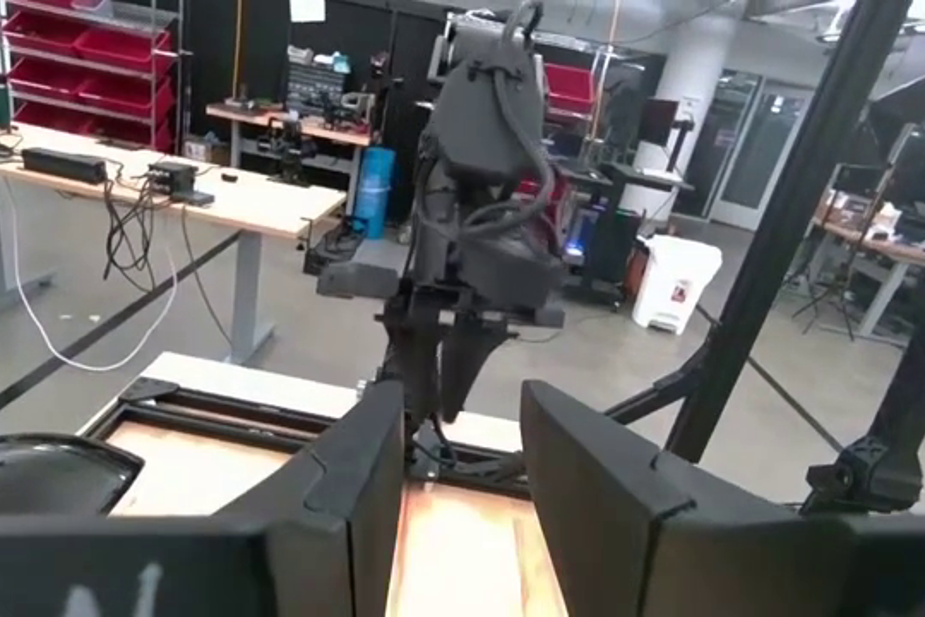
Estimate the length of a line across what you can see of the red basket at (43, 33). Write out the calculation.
Actual span ≈ 50.3 cm
Edge pixels: (6, 25), (76, 40)
Span in pixels = √((76 − 6)² + (40 − 25)²) = 72 px
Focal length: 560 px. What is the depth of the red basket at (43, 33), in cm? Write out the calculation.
Depth = focal length × actual span / span in pixels = 560 × 50.3 / 72 = 391.2 cm
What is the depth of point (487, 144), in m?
0.325
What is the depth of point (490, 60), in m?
0.333
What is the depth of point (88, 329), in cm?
251.6
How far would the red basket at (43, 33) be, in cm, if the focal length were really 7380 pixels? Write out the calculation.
Depth = focal length × actual span / span in pixels = 7380 × 50.3 / 72 = 5155.8 cm
